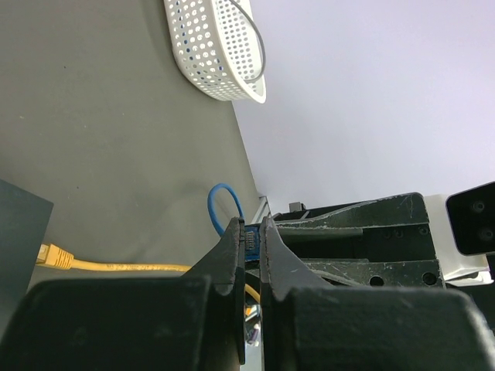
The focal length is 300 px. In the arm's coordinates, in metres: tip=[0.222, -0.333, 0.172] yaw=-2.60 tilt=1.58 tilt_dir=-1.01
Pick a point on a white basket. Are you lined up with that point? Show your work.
White basket: pixel (213, 38)
Where the gripper would land if lowered vertically: (42, 269)
Offset right in the image ≈ 0.023 m
Offset up in the image ≈ 0.331 m
Image right, in the arm's axes = (cos(yaw), sin(yaw)) = (cos(-2.60), sin(-2.60)) = (-0.857, -0.516)
Image up, in the arm's axes = (-sin(yaw), cos(yaw)) = (0.516, -0.857)
Move = offset right × image right + offset up × image up = 0.023 × (-0.857, -0.516) + 0.331 × (0.516, -0.857) = (0.151, -0.296) m
New position = tip + move = (0.222, -0.333) + (0.151, -0.296) = (0.373, -0.629) m
Distance to move = √(0.151² + (-0.296)²) = 0.332 m
Lined up (within 0.02 m)? 0.332 ≥ 0.02, so no
